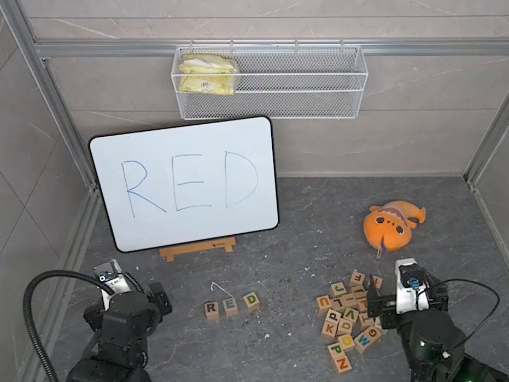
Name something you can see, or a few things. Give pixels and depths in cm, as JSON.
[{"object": "orange plush toy", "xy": [389, 227], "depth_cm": 100.9}, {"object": "white wire mesh basket", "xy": [328, 88], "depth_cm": 90.1}, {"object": "wooden block letter K", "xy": [329, 331], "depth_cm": 89.0}, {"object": "whiteboard with RED text", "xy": [161, 187], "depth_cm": 94.6}]
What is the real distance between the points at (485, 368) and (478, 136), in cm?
78.4
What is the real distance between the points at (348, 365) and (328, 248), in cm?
32.0
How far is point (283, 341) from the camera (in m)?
0.903
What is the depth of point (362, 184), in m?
1.226
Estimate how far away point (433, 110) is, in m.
1.089
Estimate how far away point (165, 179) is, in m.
0.946
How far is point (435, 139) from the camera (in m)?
1.175
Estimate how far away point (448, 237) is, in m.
1.097
